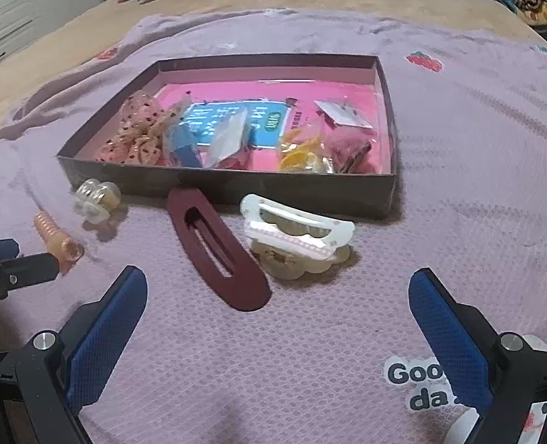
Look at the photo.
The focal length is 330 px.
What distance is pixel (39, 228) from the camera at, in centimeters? 25.2 centimeters
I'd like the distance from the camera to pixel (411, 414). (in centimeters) 14.7 centimeters
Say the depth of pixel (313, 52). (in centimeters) 44.1 centimeters
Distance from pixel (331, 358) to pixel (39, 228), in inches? 10.5 inches
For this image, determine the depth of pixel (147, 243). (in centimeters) 24.1 centimeters
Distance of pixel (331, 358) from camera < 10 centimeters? Nope
